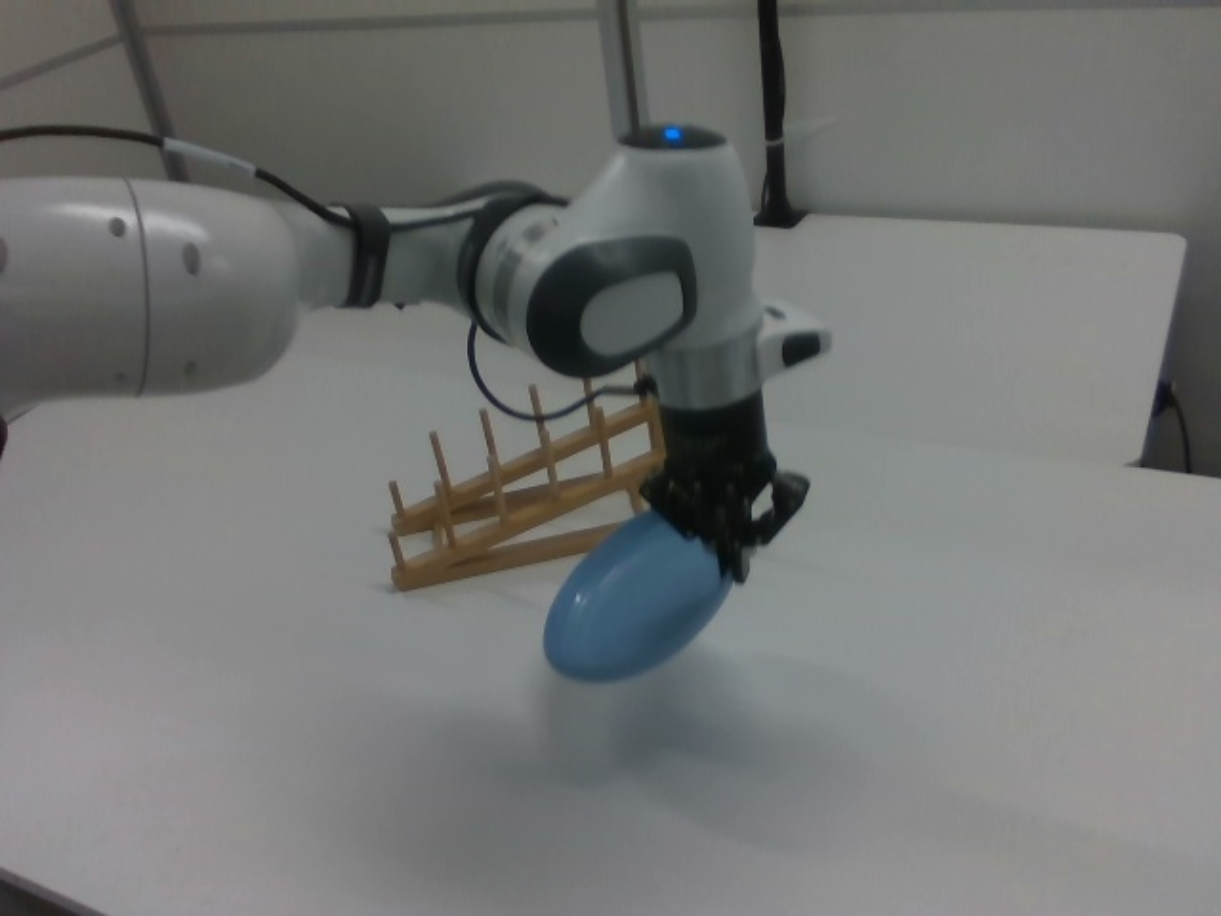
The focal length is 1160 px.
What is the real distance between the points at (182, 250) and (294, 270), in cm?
6.6
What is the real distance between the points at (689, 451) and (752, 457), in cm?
4.5
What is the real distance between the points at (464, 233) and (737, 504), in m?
0.275
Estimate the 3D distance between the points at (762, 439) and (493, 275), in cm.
23.0
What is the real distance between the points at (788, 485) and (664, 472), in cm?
9.2
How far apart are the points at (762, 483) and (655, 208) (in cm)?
23.3
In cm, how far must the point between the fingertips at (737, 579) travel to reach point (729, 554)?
2.8
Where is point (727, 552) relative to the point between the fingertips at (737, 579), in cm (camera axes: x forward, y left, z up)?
-2.3, 1.0, 2.3
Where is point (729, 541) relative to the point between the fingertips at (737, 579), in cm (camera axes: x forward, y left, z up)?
-3.5, 1.0, 3.2
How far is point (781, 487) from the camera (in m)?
0.833
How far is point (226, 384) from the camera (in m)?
0.591
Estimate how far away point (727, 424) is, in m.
0.787
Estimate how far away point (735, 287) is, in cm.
73.7
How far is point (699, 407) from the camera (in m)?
0.801
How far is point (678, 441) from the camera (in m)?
0.806
